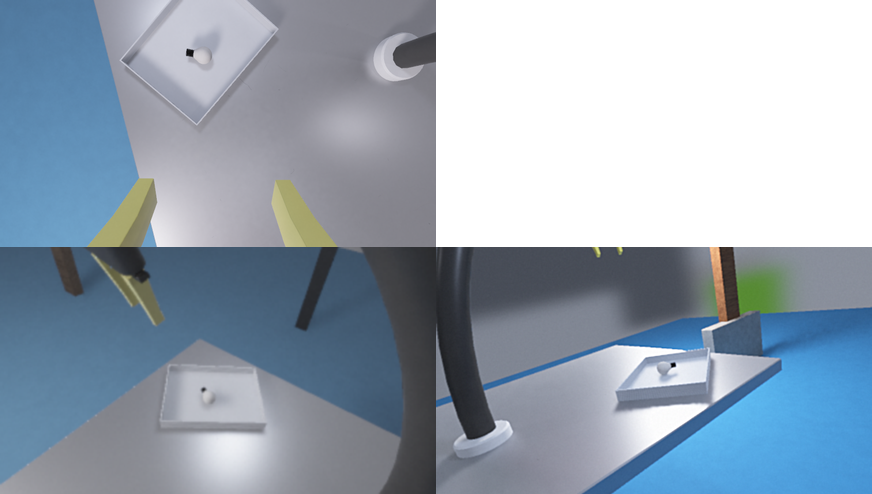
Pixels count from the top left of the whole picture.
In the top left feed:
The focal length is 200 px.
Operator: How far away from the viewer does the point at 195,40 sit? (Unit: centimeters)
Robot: About 37.8 cm
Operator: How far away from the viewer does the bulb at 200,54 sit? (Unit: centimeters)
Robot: About 35.0 cm
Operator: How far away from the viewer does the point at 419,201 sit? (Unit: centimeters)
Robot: About 41.2 cm
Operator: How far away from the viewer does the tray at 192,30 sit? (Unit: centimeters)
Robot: About 37.7 cm
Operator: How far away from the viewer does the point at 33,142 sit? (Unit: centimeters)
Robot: About 107.4 cm
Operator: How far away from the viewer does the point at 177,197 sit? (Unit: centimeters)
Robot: About 39.3 cm
